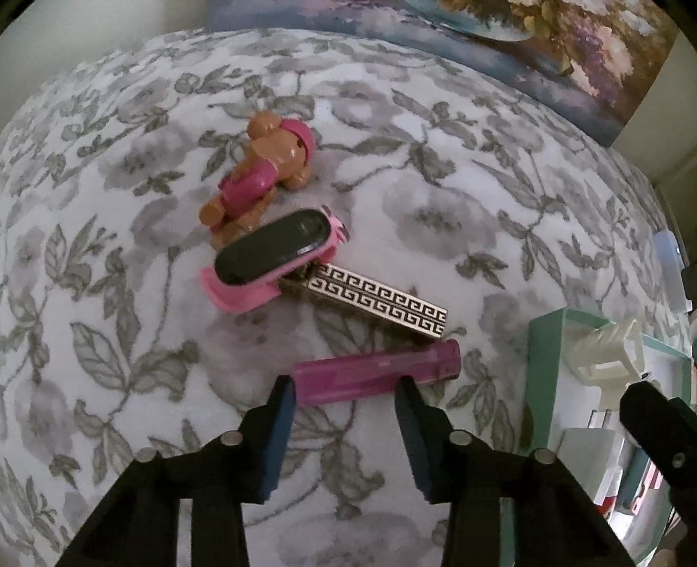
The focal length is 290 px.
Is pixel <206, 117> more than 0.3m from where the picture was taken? nope
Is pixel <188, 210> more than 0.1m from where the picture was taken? yep
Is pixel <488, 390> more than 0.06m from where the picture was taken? yep
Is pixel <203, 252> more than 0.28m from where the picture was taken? nope
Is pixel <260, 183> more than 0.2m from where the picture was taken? nope
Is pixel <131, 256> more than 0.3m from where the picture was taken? nope
